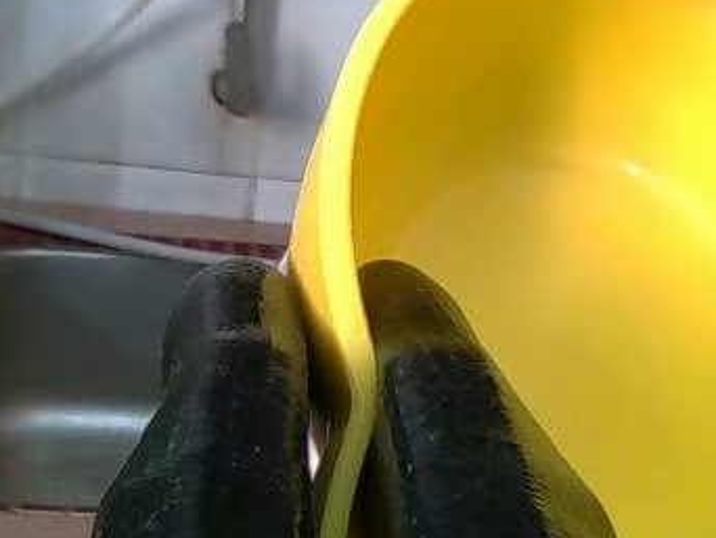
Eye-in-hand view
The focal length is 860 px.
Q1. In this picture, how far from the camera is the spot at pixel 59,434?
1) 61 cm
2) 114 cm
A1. 1) 61 cm

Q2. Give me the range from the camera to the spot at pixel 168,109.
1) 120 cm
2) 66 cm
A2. 2) 66 cm

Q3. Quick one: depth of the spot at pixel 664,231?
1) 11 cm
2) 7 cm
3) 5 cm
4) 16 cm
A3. 4) 16 cm

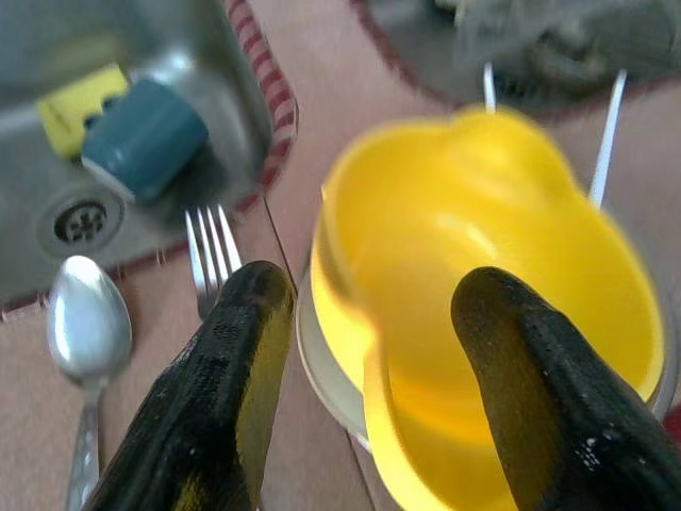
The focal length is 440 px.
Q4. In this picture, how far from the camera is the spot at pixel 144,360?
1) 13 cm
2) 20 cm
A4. 2) 20 cm

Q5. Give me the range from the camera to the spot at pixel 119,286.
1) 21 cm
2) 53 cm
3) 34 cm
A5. 1) 21 cm

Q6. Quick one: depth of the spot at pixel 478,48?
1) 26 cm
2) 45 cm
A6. 2) 45 cm

